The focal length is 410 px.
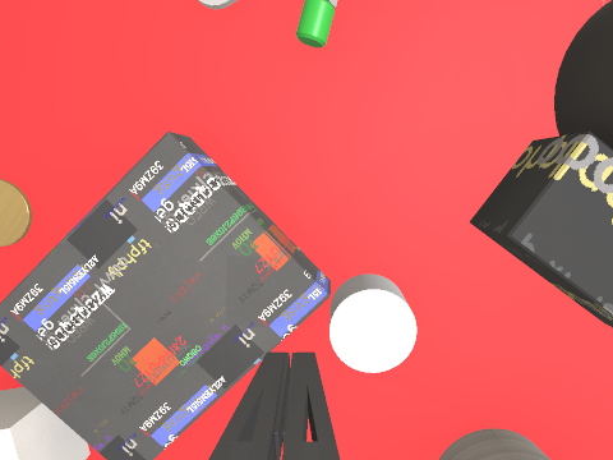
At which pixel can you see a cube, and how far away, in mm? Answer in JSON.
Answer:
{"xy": [7, 431], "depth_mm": 139}

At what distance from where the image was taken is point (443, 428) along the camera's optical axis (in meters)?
0.164

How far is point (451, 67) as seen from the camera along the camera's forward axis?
0.474ft

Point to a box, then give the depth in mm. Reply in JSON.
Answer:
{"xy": [153, 304], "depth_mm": 142}

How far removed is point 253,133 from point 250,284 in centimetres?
5.6

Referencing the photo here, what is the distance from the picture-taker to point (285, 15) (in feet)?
0.481

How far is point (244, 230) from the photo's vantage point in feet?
0.447

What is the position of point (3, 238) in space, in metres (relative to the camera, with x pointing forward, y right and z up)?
(0.163, -0.114, -0.003)

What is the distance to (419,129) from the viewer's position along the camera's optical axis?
0.148 metres

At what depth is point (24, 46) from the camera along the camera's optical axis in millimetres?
155

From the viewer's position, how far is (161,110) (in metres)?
0.154

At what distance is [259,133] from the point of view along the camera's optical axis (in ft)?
0.501

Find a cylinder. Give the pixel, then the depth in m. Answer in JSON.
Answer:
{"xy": [370, 323], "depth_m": 0.138}

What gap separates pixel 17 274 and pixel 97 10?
0.104 m

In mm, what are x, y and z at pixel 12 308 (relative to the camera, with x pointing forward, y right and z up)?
(145, -99, -27)

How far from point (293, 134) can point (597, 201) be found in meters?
0.102

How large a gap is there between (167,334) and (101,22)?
0.113 metres
